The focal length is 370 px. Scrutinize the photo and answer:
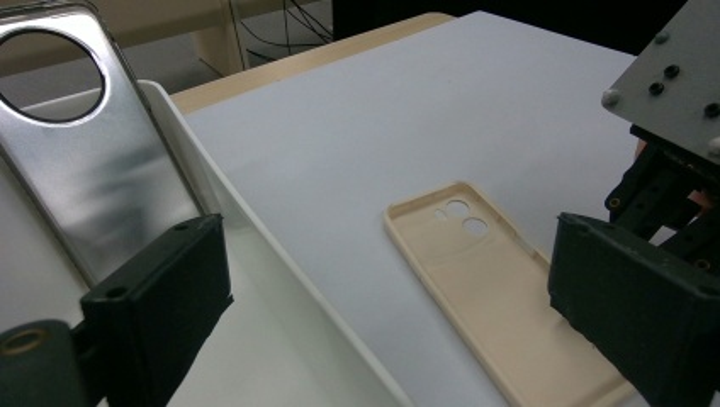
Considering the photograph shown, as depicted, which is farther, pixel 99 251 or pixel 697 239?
pixel 99 251

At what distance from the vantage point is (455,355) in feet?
0.671

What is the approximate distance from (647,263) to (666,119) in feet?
0.349

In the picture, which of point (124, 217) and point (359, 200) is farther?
point (359, 200)

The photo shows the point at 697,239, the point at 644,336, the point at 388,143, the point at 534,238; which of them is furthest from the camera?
the point at 388,143

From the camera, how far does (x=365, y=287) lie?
23.7 centimetres

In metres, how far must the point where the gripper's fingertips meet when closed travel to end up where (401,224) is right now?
0.162

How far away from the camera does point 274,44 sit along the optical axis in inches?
84.52

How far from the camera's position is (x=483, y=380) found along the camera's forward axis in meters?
0.195

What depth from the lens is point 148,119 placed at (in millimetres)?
234

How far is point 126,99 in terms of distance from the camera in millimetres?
229

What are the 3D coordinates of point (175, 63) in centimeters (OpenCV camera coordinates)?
(-103.8, -79.5, 207.0)

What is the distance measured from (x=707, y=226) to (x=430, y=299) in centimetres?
13.8

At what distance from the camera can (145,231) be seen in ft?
0.778

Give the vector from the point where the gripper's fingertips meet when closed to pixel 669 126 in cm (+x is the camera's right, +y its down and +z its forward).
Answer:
(10.9, -3.7, 2.6)

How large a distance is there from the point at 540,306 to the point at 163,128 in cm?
26.8

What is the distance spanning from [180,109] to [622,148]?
18.63 inches

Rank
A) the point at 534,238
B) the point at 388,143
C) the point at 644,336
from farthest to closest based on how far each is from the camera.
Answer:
the point at 388,143 → the point at 534,238 → the point at 644,336

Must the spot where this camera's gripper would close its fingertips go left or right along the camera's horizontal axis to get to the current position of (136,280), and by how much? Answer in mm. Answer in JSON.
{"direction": "left", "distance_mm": 49}

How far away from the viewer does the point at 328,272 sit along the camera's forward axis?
245 millimetres

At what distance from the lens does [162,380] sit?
6.8 cm

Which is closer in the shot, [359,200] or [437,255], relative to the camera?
[437,255]

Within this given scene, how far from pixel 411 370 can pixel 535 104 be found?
33.0cm

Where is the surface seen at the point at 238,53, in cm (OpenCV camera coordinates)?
(-55.4, -69.2, 168.4)

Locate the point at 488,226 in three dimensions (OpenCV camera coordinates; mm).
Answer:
(96, 17, 273)

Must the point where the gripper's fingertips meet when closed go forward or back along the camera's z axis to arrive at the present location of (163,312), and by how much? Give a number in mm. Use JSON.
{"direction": "back", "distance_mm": 45}

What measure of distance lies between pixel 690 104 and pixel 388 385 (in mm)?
148
